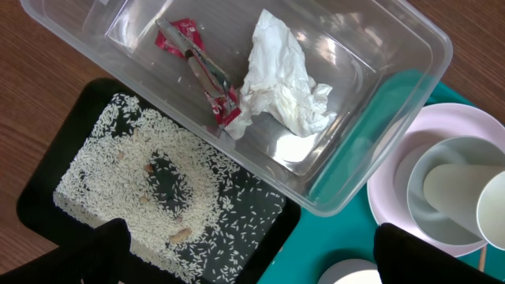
- fingertip-to-pale pink plate near (446, 121) lateral offset: Right: 0.233 meters
- lateral correction for the black tray near (43, 217): Left
- gripper advance needed to reach the black tray near (43, 217): 0.168 meters
- the pale pink plate near (446, 121) axial distance ahead of gripper: 0.217 meters
